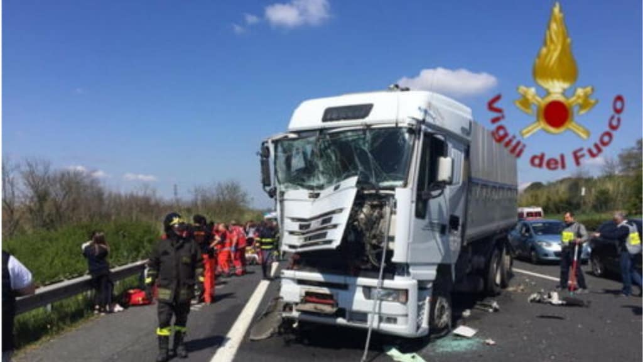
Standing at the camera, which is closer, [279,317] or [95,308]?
[279,317]

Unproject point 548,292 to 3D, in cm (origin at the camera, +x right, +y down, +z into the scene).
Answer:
(486, 239, 1215)

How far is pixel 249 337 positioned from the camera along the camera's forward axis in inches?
310

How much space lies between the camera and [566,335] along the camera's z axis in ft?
26.6

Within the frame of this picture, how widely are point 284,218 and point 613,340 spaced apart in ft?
15.6

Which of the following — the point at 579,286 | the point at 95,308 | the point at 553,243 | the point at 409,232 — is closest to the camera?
the point at 409,232

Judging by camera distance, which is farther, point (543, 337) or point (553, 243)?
point (553, 243)

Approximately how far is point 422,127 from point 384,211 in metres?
1.17

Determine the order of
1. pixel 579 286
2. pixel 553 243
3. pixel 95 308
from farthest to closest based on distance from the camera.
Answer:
pixel 553 243 > pixel 579 286 > pixel 95 308

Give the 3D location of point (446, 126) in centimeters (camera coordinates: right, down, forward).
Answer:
(175, -76, 796)

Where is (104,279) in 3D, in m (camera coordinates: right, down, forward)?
(-3.93, 1.78, 10.27)

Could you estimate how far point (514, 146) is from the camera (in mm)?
3811

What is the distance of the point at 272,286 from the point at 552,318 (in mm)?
6719

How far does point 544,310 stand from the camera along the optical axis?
10.1 meters

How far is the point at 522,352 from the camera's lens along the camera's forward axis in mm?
7121

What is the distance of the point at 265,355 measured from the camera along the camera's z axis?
6.96 m

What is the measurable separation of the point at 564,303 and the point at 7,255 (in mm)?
9437

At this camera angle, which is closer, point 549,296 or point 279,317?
point 279,317

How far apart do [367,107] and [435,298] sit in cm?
273

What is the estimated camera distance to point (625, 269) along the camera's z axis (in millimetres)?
11570

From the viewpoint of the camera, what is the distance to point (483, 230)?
10211 millimetres

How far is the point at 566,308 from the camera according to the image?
33.7 feet

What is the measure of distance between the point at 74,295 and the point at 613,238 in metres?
10.8
